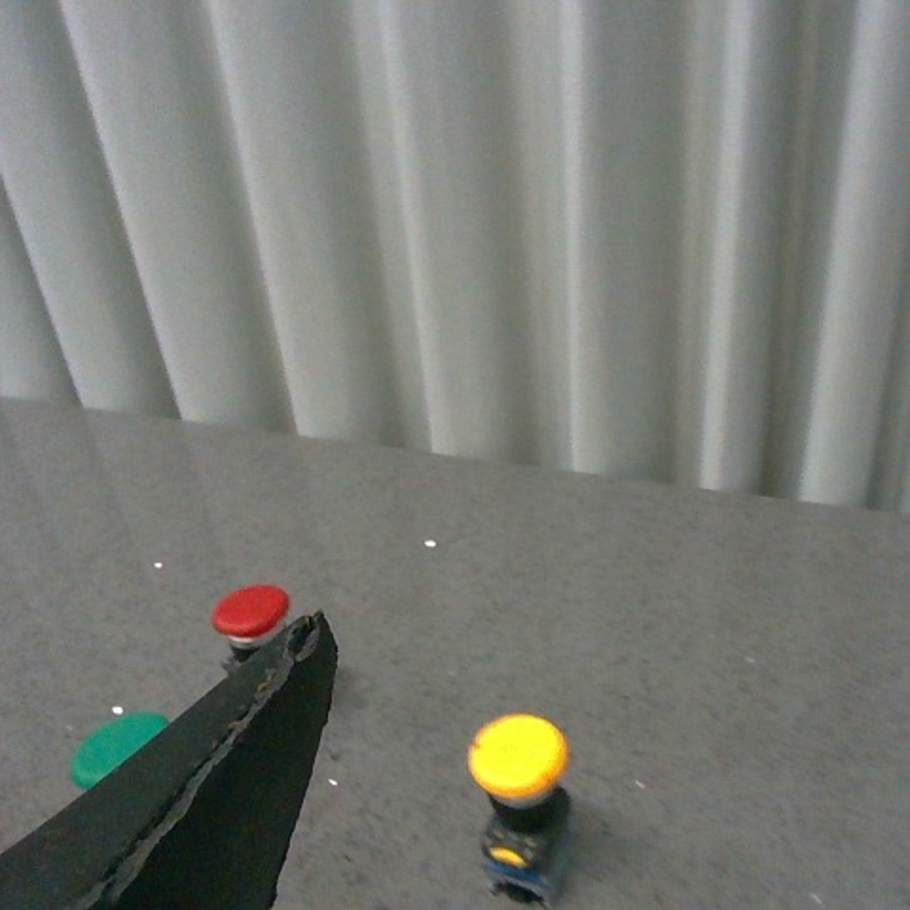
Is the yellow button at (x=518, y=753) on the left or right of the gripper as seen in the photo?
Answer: Left
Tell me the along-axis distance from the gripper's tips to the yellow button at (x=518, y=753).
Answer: 0.125 m
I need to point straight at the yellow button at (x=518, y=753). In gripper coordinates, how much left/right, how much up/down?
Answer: Left by 0.022 m, down by 0.179 m
